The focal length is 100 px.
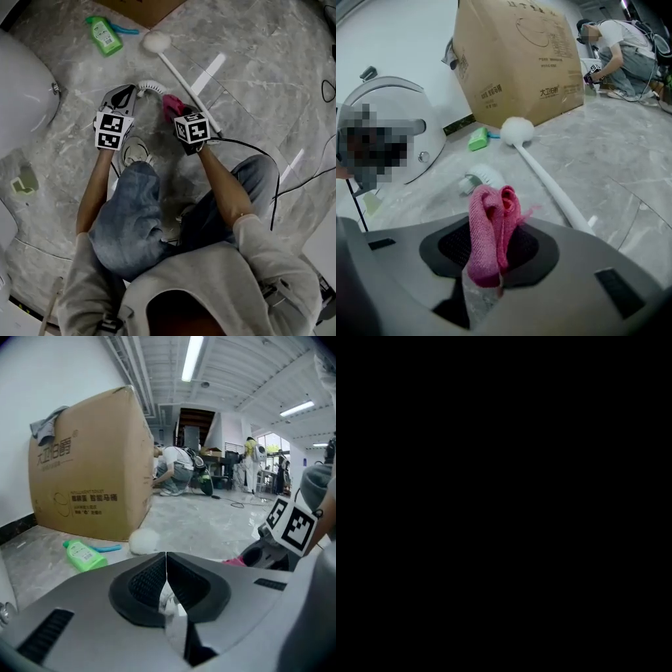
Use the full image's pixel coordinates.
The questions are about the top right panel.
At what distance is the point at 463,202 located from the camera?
0.21 m

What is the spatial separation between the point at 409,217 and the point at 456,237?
0.30 m

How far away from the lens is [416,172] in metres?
0.37

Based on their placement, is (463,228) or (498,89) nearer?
(463,228)

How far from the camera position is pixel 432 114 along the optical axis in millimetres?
591

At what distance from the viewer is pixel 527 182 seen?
0.668 feet

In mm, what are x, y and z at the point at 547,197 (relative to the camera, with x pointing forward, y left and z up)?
(166, -77, -51)

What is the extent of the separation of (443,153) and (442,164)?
15.0 centimetres

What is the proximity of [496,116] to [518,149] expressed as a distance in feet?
0.97

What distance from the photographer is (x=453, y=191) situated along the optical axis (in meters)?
0.24

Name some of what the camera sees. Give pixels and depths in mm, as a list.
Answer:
- pink cloth (485,220): 74 mm

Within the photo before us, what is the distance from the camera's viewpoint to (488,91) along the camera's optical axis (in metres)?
0.39

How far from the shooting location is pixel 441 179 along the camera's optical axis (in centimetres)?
30.9

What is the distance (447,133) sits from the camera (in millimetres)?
921

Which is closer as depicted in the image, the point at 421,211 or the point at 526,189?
the point at 526,189

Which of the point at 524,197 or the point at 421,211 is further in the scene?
the point at 421,211

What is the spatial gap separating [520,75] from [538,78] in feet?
0.26

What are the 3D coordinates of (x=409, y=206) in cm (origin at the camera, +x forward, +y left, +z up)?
(24.1, 32.2, -13.7)
